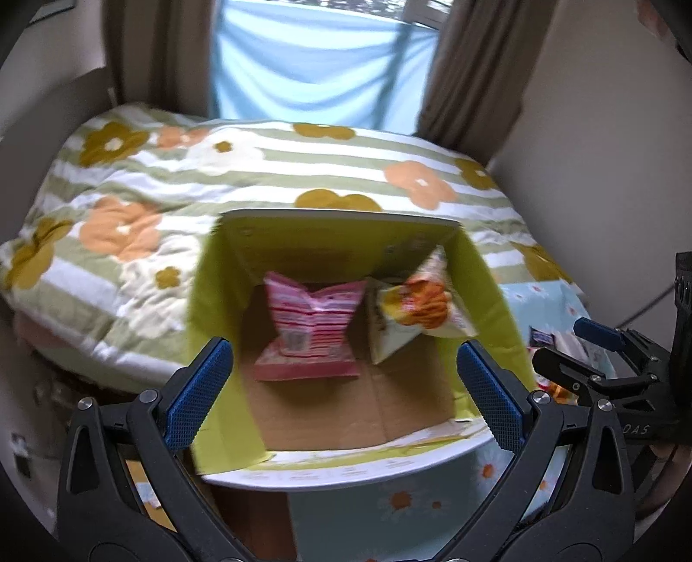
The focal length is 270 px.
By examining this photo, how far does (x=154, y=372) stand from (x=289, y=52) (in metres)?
1.347

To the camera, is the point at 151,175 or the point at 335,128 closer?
the point at 151,175

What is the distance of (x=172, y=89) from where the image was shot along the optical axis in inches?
33.97

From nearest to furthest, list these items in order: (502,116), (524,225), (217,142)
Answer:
(217,142) → (524,225) → (502,116)

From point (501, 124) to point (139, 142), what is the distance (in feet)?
5.525

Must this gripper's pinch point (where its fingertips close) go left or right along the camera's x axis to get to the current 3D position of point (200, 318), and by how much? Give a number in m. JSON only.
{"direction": "left", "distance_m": 0.125}

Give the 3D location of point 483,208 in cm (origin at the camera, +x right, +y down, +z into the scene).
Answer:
(53.9, -23.2, 92.8)

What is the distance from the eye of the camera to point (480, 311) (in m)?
0.285

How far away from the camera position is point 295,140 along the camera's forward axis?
0.911 metres

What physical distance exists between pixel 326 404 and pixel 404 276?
0.679 ft

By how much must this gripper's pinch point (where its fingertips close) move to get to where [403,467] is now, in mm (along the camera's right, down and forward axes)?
(41, 109, 17)

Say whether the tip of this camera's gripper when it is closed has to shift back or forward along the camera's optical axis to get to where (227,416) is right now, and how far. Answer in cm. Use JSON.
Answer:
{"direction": "forward", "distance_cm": 5.2}

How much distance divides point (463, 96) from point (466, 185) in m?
0.541

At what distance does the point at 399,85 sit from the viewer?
114.1 cm

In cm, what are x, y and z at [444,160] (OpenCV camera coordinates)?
(45.4, -49.7, 109.8)

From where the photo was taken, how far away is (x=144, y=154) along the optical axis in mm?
665

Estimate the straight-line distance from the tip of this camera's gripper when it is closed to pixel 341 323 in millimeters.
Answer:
138

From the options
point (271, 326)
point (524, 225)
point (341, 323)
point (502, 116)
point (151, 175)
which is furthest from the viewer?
point (502, 116)

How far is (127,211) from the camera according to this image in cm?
53.5

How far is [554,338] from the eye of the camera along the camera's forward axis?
37.9cm

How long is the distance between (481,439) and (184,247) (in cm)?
66.0

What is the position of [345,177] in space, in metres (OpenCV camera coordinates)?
(-0.003, -0.298, 0.843)

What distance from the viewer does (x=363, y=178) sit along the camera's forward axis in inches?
34.01

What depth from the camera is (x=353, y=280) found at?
1.216ft

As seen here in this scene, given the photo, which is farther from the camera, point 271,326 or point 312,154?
point 312,154

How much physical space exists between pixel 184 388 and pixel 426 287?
0.257 metres

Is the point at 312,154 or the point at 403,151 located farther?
the point at 403,151
